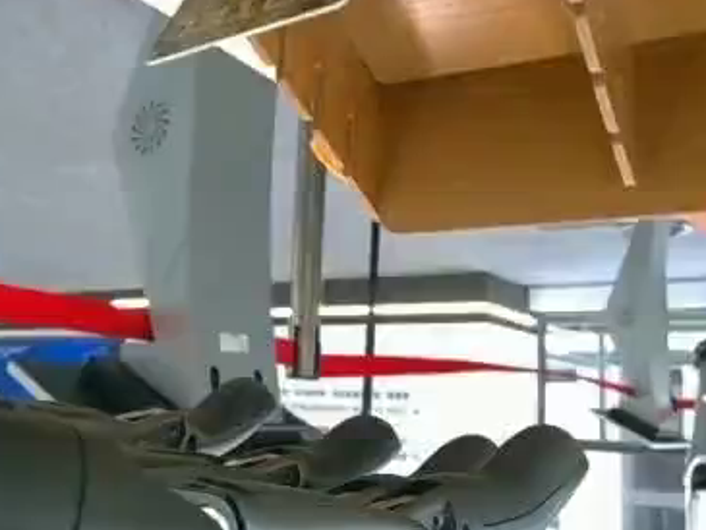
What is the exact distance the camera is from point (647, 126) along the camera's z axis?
27.7 cm

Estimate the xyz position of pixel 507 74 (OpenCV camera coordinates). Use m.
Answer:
(0.056, -0.069, 0.304)

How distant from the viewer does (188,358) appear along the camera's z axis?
1.232 metres

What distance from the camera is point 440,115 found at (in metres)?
0.313

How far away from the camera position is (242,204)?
1.353 metres

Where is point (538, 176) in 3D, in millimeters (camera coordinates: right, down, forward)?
(64, -30, 290)

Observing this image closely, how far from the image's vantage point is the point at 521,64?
0.302 m

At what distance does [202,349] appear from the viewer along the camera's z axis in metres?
1.249

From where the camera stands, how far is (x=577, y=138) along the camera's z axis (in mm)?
286

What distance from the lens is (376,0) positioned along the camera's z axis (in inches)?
11.42

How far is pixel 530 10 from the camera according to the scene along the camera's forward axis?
27.9 cm

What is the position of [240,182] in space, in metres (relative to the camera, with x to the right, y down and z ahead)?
(-0.183, -0.133, 1.353)
